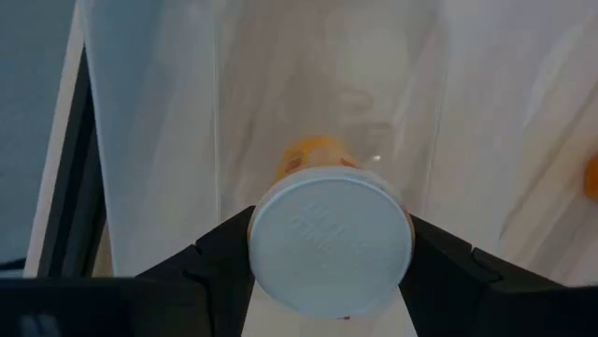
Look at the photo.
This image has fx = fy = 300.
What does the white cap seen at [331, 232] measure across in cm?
4.4 cm
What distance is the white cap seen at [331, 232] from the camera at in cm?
7.9 cm
